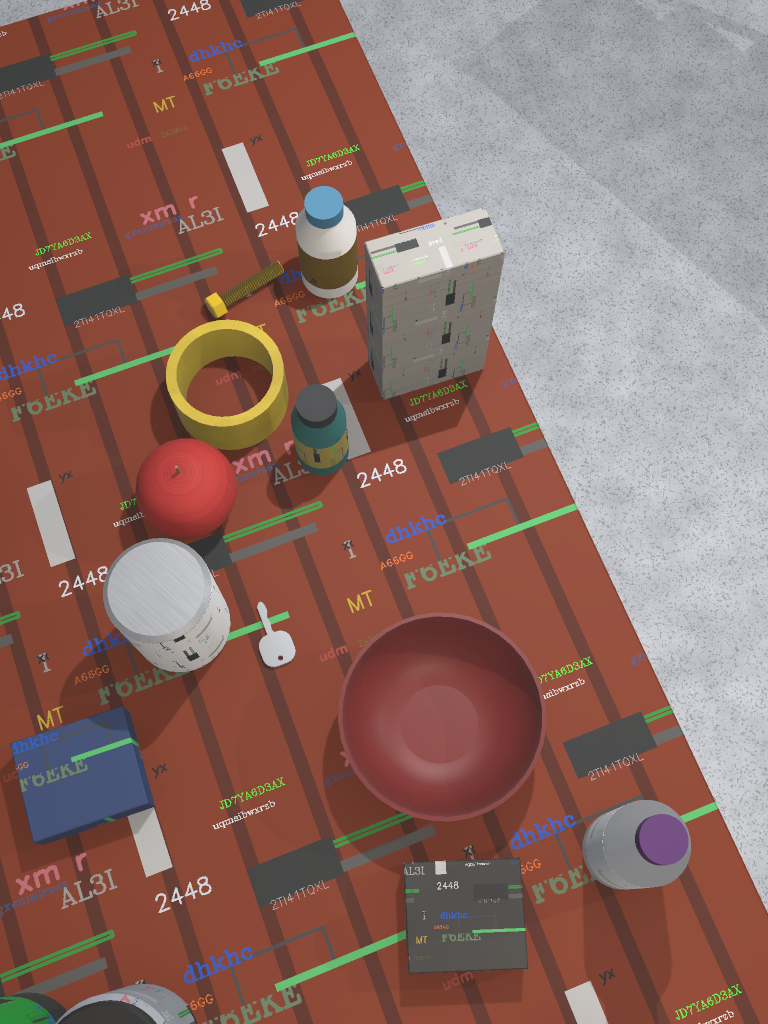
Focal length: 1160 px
<question>Depth to the can near (167, 604), please.</question>
<answer>0.781 m</answer>
<question>between the bolt near (242, 289) and pixel (465, 879) which is further from camera</question>
<answer>The bolt near (242, 289)</answer>
<question>I need to know if the box near (81, 775) is closer than 0.5 m to the camera.</question>
<answer>No</answer>
